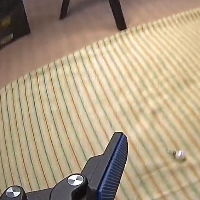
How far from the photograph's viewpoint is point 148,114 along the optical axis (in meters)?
0.230

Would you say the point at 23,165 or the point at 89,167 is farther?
the point at 23,165

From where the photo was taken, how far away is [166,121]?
0.221 metres

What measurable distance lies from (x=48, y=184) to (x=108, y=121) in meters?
0.093

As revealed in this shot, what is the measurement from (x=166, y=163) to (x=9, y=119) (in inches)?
7.39

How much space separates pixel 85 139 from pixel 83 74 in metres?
0.092

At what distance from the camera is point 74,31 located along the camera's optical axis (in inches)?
13.83

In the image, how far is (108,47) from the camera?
0.994 feet

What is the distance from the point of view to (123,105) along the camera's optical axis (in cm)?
24.2

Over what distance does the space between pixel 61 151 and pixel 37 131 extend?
0.132 ft

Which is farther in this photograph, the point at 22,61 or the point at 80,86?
the point at 22,61

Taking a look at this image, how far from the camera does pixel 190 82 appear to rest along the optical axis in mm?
247

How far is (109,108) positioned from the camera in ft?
0.797

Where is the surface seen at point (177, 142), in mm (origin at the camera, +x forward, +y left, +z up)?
(205, -75, -43)

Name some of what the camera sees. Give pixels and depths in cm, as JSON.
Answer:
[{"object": "striped cloth", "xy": [63, 143], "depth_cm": 22.5}]

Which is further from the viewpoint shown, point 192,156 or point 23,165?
point 23,165

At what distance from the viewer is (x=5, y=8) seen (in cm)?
31.0

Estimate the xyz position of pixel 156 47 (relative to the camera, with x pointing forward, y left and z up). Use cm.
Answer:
(29.2, -7.8, 7.5)
